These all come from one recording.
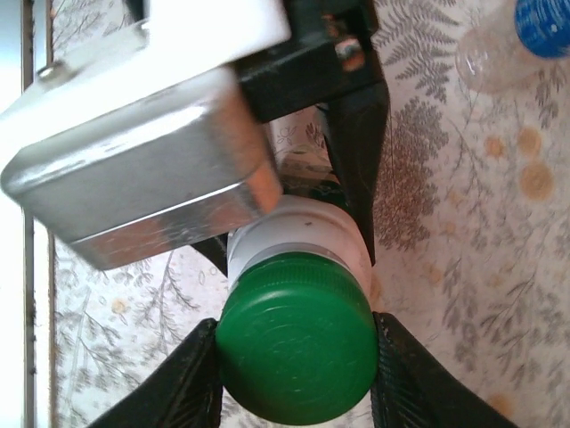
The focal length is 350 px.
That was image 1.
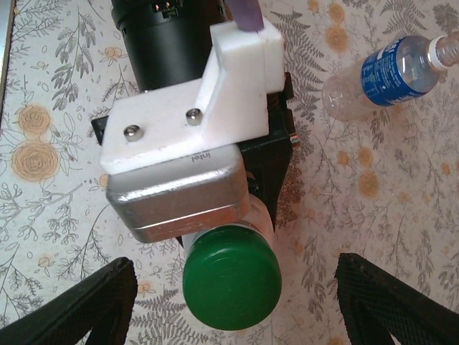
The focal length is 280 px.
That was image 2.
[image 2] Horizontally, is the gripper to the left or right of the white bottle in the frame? Left
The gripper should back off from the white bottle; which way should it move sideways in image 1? Left
